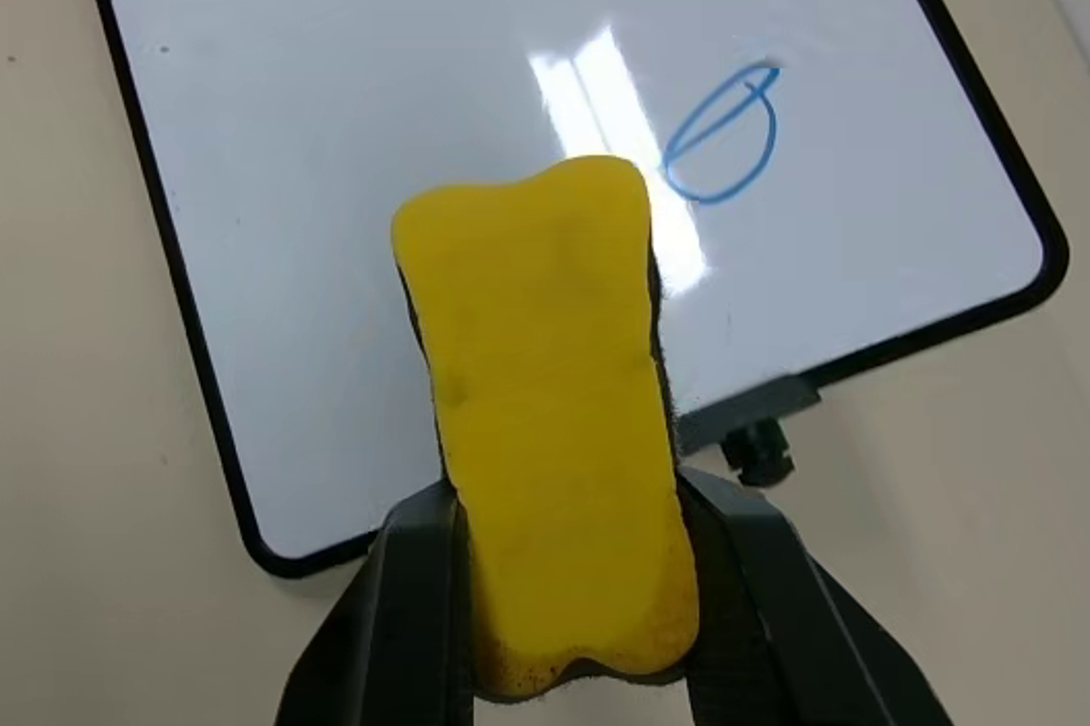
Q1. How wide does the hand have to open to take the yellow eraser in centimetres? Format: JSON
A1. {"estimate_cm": 2.5}

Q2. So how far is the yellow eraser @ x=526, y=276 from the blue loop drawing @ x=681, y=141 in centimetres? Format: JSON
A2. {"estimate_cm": 11.8}

